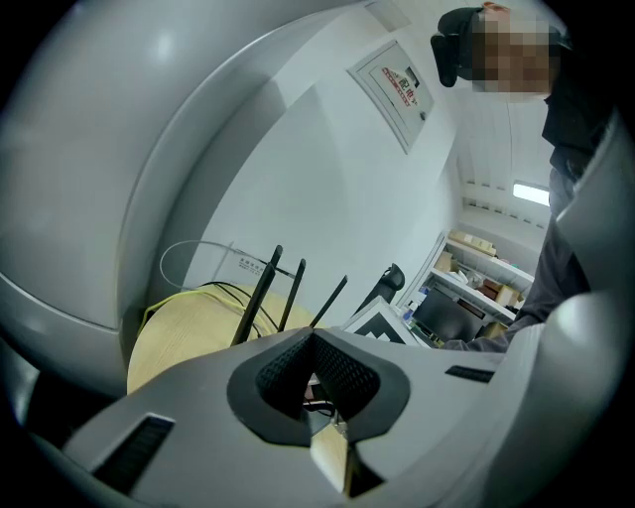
What's the depth of the point at (365,266) in this frame?
=> 81.1 cm
What is the distance between the camera and the point at (381,347)?
=> 7.2 cm
Compute the norm of the vector from the point at (262,261) to the point at (425,299).
=> 186.1 cm
What's the z-distance of the point at (284,285) from the camera?
=> 57.9 cm
Depth reading at the point at (307,220)?
=> 55.2 cm
Would the point at (425,299) be more than 310 cm from the camera in this shot?
=> no
Is distance camera to the point at (366,239) smaller than 50 cm?
=> no
Depth to the point at (262,261), please.
=> 52.6 cm
